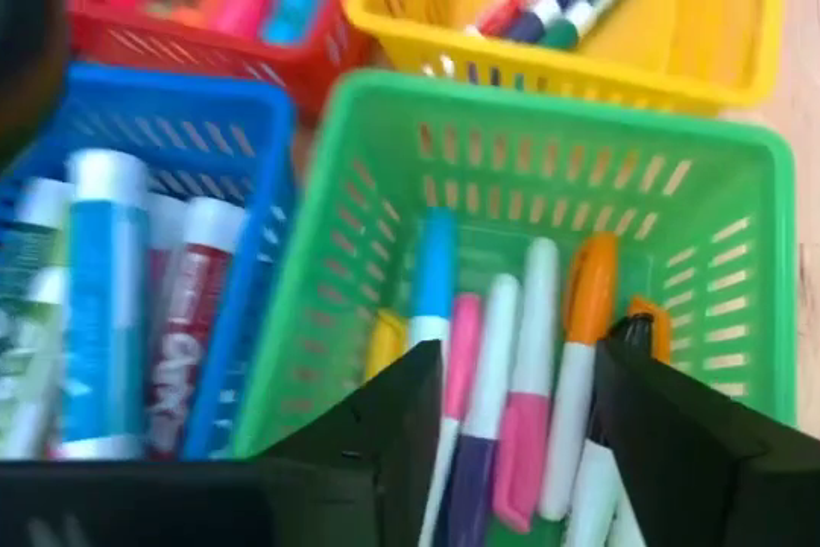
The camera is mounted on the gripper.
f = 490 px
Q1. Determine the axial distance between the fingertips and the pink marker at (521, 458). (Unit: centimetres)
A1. 1.7 cm

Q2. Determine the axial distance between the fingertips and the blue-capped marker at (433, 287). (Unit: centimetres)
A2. 4.3 cm

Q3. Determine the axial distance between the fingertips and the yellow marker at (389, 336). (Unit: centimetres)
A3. 3.6 cm

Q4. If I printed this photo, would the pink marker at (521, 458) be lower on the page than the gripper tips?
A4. Yes

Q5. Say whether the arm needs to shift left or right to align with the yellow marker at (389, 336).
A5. Left

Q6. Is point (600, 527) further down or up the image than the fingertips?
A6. Down

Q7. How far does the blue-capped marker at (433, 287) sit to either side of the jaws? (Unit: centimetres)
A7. 2.4 cm to the left

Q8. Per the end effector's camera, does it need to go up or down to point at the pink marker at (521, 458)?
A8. Down

